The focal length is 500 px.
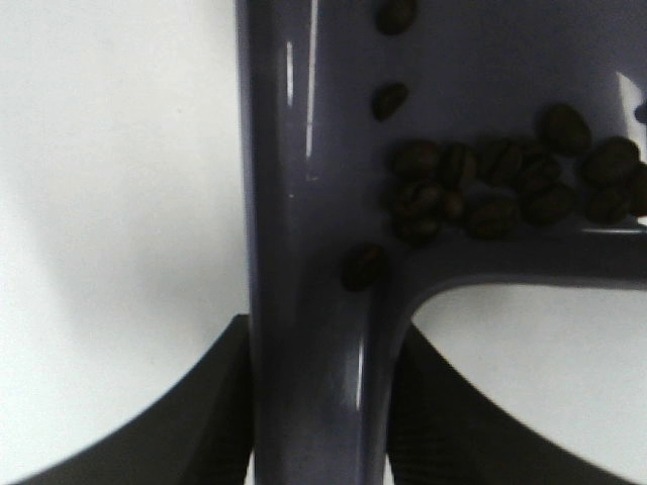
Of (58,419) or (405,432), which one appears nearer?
(405,432)

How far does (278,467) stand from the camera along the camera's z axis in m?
0.12

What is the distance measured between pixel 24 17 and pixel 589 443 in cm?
16.8

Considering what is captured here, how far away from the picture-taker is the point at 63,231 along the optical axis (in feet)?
0.39

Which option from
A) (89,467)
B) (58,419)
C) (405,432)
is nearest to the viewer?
(89,467)

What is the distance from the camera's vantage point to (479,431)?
0.238 ft

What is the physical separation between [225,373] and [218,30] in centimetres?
6.7

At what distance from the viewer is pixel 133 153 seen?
0.369 ft

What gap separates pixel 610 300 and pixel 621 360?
17 millimetres

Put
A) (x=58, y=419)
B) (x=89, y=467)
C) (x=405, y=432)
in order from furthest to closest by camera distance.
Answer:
1. (x=58, y=419)
2. (x=405, y=432)
3. (x=89, y=467)

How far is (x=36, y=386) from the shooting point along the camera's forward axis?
13.3 centimetres

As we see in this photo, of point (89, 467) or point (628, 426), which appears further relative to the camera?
point (628, 426)

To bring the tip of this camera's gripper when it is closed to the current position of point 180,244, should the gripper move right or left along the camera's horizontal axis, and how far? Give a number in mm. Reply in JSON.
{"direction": "left", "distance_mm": 33}

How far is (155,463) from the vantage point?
0.06 metres

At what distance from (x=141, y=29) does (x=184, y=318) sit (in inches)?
2.66

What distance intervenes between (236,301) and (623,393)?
0.327 feet

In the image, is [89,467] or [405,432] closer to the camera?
[89,467]

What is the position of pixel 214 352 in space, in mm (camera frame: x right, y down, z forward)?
(-21, 25, 96)

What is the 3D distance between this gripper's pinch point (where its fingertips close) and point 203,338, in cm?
3.0

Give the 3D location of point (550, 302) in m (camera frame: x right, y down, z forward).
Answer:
(0.055, 0.020, 0.121)

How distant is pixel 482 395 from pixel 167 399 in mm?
52

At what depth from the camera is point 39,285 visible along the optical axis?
123 millimetres

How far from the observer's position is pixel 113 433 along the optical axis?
71 mm

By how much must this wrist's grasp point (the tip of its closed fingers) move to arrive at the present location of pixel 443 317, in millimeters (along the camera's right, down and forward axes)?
(30, -7, 4)

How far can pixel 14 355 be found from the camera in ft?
0.43

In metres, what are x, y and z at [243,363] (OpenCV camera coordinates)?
(-0.015, 0.027, 0.095)
